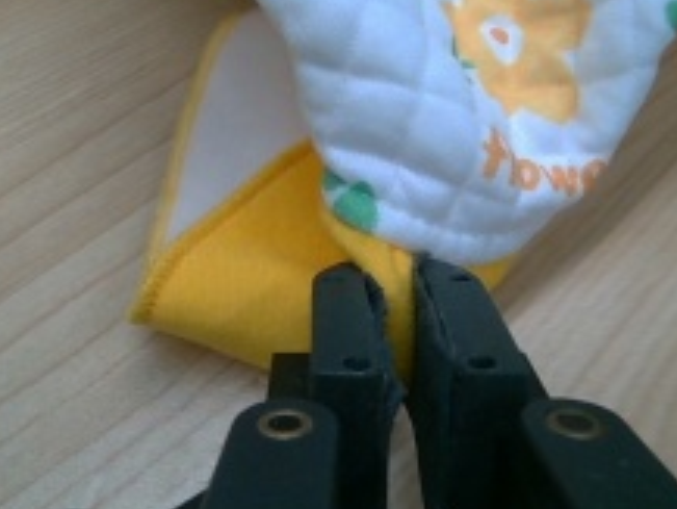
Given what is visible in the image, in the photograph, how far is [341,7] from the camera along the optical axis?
0.279ft

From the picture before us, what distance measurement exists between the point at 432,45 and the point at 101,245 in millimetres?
79

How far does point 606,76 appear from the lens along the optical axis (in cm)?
9.7

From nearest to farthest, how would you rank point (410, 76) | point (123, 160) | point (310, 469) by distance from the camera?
point (310, 469) < point (410, 76) < point (123, 160)

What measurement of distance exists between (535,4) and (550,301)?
0.191ft

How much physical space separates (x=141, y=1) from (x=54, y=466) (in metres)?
0.112

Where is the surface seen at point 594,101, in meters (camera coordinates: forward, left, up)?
(0.097, -0.036, 0.022)

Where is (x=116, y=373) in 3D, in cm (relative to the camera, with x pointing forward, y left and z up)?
(12.3, 4.1, -2.2)

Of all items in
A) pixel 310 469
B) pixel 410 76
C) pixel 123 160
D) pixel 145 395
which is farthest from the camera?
pixel 123 160

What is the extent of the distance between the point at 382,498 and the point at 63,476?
0.066 metres

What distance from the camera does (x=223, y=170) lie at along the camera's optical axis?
0.135m

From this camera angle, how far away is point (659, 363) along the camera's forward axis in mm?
127

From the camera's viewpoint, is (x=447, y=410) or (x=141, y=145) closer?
(x=447, y=410)

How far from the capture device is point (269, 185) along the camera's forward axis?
11.1cm

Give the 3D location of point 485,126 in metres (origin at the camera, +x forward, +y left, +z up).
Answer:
(0.093, -0.020, 0.017)

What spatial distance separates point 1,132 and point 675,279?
0.145m

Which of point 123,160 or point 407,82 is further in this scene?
point 123,160

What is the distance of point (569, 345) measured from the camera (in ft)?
0.420

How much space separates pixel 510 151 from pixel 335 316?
3.4 cm

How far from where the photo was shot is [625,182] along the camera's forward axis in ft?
0.479

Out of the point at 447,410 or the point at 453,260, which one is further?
the point at 453,260

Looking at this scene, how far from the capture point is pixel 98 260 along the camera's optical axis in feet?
0.439

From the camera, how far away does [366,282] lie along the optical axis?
96 millimetres
